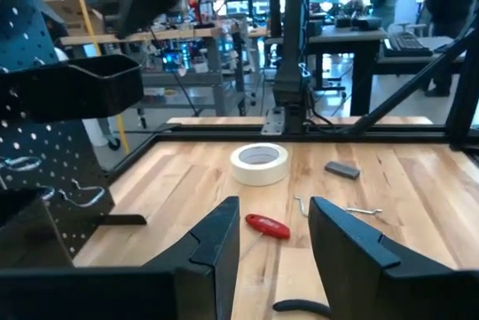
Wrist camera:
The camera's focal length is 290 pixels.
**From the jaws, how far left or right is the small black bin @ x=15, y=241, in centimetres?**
left by 17.8 cm

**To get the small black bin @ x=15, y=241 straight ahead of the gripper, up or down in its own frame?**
down

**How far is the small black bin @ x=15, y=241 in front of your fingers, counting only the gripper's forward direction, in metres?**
0.071 m

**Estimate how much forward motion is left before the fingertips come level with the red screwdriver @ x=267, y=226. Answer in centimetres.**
27.4 cm

